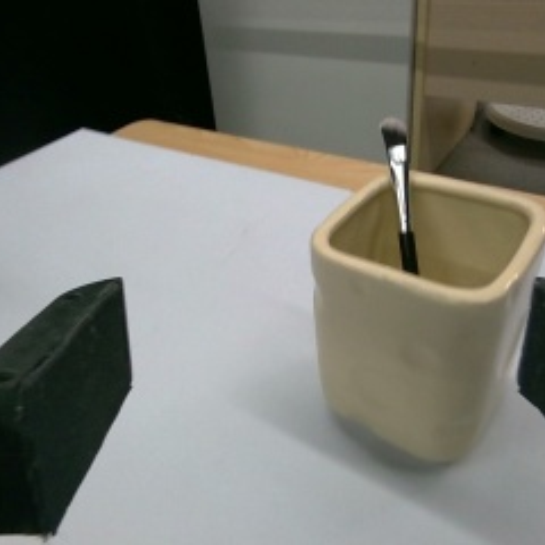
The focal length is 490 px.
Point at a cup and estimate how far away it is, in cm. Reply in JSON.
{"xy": [416, 334], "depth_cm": 17.9}
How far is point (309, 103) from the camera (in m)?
1.615
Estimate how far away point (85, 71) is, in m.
1.279
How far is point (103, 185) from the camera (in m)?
0.509
